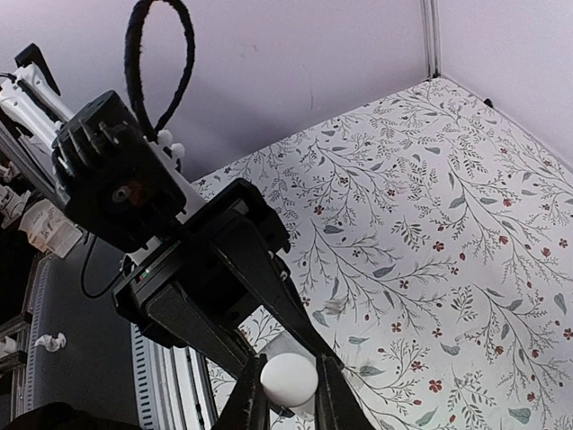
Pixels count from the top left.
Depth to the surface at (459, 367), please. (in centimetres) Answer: 30.0
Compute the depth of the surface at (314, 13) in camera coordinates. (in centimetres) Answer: 55.0
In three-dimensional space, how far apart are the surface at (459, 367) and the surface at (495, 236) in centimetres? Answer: 20.3
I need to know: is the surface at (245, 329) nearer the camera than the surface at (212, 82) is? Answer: Yes.
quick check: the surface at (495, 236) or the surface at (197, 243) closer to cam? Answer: surface at (197, 243)
